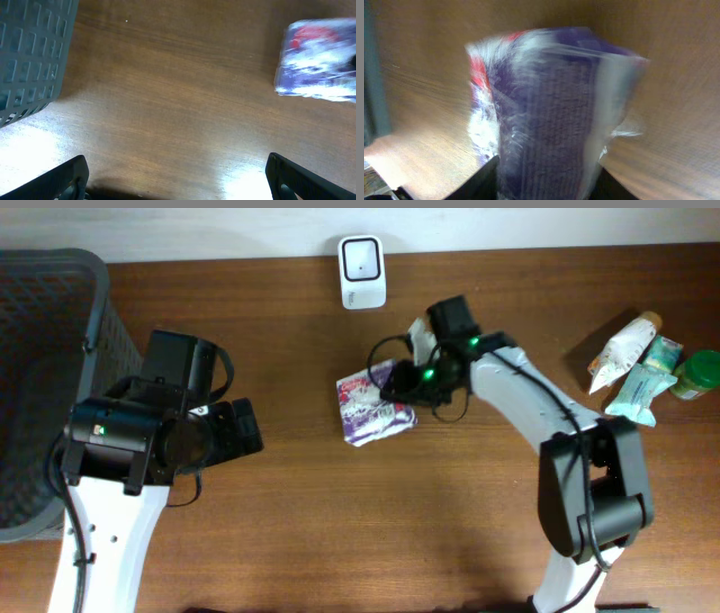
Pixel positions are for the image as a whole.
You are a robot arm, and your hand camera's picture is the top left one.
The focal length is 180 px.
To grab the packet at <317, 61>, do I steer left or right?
right
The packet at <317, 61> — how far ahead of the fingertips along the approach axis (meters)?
0.218 meters
